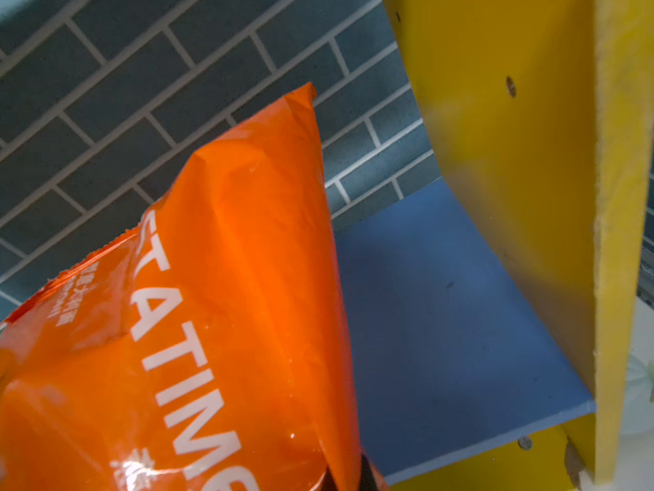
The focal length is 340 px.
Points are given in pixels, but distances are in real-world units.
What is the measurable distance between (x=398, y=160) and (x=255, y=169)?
1.173 feet

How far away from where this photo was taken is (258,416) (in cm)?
8.5

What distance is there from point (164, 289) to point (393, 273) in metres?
0.186

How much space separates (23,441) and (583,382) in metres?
0.211

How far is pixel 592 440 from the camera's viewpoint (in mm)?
179

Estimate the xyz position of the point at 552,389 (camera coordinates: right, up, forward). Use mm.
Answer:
(109, -65, 156)

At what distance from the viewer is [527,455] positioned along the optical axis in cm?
24.5

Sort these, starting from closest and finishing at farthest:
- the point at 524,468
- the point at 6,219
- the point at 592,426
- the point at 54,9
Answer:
the point at 592,426 → the point at 524,468 → the point at 54,9 → the point at 6,219

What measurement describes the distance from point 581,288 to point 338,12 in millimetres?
329

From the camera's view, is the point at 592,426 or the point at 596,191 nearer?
the point at 596,191

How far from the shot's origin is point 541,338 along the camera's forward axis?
17.3cm

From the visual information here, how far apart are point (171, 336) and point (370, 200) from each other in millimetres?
388

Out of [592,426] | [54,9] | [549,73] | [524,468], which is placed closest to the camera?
[549,73]

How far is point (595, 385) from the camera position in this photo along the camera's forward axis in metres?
0.137

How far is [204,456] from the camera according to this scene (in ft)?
0.272

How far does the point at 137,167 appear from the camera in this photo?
383 millimetres

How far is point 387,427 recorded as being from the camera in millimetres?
184

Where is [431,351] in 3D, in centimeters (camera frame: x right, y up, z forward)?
(6.3, -6.0, 19.9)

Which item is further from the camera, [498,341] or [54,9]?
[54,9]

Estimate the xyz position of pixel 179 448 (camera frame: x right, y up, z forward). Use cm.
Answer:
(-3.6, -4.8, 8.4)

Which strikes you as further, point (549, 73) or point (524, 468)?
point (524, 468)

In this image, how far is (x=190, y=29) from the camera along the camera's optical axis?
13.05 inches

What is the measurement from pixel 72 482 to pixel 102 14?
0.351 meters
